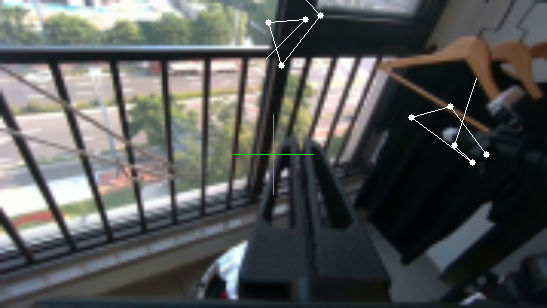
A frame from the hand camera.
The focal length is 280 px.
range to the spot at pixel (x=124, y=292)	105.8 cm
